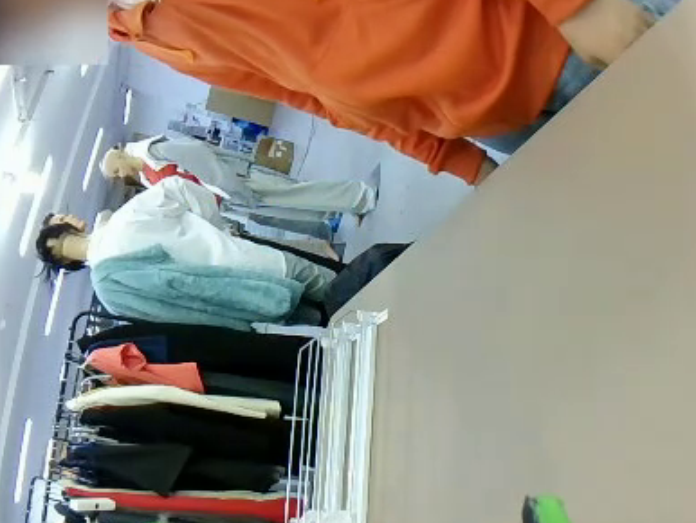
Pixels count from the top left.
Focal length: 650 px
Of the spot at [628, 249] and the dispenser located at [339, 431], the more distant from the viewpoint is the dispenser located at [339, 431].
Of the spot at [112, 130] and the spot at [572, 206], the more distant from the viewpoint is the spot at [112, 130].
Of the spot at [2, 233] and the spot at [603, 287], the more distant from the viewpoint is the spot at [2, 233].
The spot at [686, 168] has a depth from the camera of 19 inches.
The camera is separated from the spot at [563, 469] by 22 inches.
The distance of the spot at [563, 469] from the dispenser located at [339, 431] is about 25 inches.
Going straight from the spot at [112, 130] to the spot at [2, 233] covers 73 inches.
